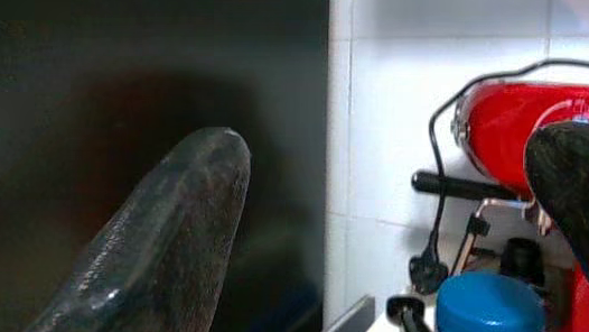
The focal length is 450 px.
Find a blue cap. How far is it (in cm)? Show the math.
Position in the image: (489, 314)
Edges: (435, 314), (544, 325)
Span in pixels = sqrt((544 - 435)**2 + (325 - 314)**2) = 110 px
Physical span ~ 3.0 cm
Depth = focal length * physical span / span in pixels = 450 * 3.0 / 110 = 12.3 cm
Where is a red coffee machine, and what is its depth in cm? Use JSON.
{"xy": [499, 110], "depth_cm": 41.6}
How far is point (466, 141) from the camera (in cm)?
44.6
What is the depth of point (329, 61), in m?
0.744
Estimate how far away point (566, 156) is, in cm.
8.6
